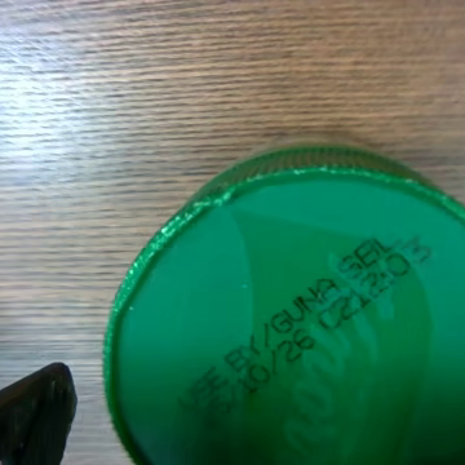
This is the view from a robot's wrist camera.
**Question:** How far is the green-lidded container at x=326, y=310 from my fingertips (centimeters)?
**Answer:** 4.0 cm.

